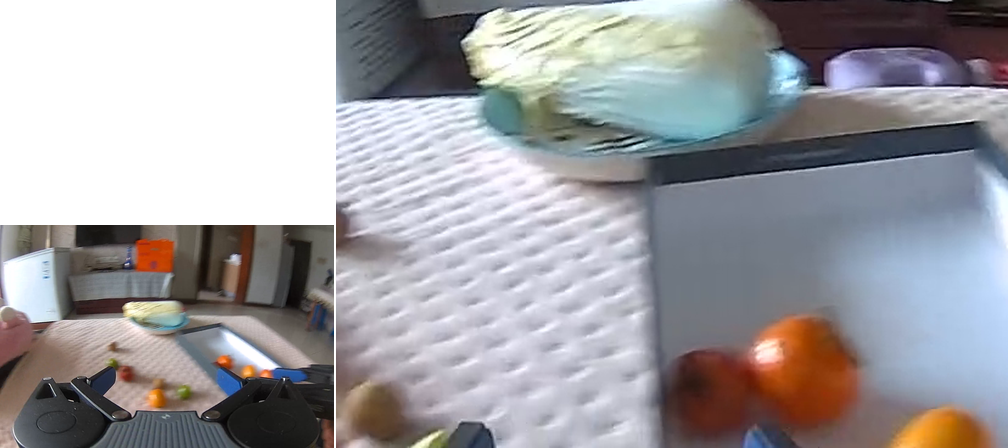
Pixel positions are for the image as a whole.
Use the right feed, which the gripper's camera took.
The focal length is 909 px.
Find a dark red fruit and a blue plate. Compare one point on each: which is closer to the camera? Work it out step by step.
Dark red fruit: pixel (709, 391), depth: about 29.8 cm
Blue plate: pixel (787, 82), depth: about 53.2 cm
Comparison: 29.8 < 53.2
Closer: dark red fruit
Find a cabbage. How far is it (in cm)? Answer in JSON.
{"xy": [623, 70], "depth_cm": 51.6}
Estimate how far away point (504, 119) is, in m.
0.56
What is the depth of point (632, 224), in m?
0.47
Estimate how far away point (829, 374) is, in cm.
29.5
